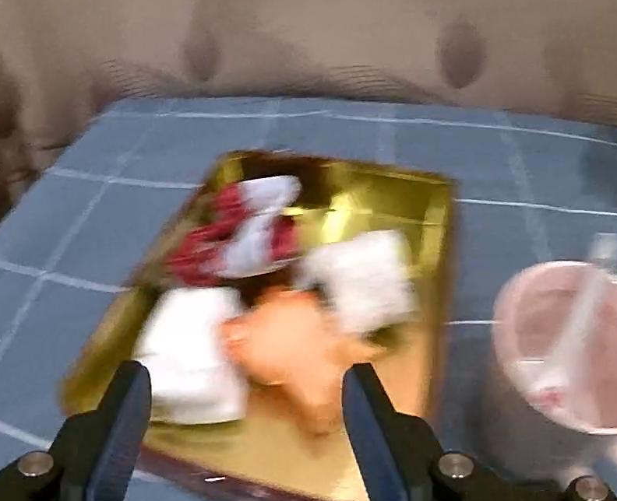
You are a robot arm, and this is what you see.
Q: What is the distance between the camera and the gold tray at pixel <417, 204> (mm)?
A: 346 millimeters
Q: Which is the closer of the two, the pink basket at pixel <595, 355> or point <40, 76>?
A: the pink basket at pixel <595, 355>
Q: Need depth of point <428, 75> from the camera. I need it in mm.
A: 485 millimeters
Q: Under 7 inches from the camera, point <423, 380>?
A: no
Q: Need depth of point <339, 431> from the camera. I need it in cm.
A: 24.3 centimeters
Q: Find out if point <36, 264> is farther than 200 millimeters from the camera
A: yes
